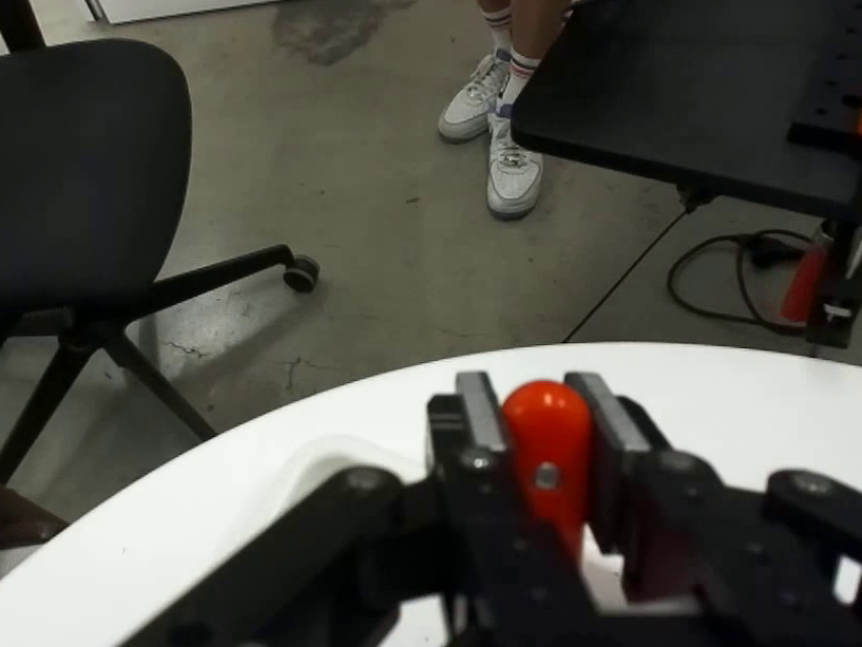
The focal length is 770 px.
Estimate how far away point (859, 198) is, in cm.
39.9
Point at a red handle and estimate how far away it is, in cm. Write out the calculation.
Pixel: (549, 449)
Edge pixels: (539, 380), (579, 552)
Apparent size = sqrt((579 - 539)^2 + (552 - 380)^2) = 177 px
Physical size: about 3.4 cm
Distance = focal length * physical size / apparent size = 770 * 3.4 / 177 = 14.8 cm
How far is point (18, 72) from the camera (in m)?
1.176
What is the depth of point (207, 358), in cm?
147.0
